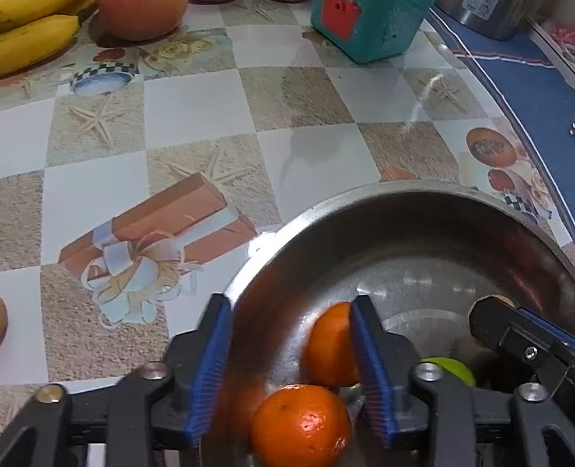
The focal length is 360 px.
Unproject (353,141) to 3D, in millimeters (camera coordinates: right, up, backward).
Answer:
(41, 58, -217)

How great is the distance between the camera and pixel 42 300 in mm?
149

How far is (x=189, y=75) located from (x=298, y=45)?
93 mm

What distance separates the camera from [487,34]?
334 millimetres

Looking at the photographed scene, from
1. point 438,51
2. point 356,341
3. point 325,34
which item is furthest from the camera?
point 438,51

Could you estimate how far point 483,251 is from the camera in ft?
0.609

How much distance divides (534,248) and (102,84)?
297mm

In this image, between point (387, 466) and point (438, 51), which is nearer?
point (387, 466)

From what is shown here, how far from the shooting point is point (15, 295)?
5.74 inches

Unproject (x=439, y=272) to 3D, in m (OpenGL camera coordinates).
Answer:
(0.085, -0.023, -0.186)

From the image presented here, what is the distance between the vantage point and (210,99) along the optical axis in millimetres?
215

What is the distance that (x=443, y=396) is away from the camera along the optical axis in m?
0.070

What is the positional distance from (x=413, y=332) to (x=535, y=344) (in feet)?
0.243

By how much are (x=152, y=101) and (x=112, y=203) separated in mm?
76

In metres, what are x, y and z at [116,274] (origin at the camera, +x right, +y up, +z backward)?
(-0.084, -0.021, -0.162)

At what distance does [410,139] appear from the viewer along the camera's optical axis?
228 mm

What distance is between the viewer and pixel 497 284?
18.6 centimetres

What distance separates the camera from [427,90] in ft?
0.845

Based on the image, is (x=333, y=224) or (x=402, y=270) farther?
(x=402, y=270)

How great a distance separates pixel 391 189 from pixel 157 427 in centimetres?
14.3

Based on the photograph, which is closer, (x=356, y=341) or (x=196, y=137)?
(x=356, y=341)

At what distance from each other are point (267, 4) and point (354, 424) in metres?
0.334

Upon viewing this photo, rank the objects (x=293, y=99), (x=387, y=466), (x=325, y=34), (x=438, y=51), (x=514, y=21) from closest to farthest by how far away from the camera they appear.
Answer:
(x=387, y=466)
(x=293, y=99)
(x=325, y=34)
(x=438, y=51)
(x=514, y=21)
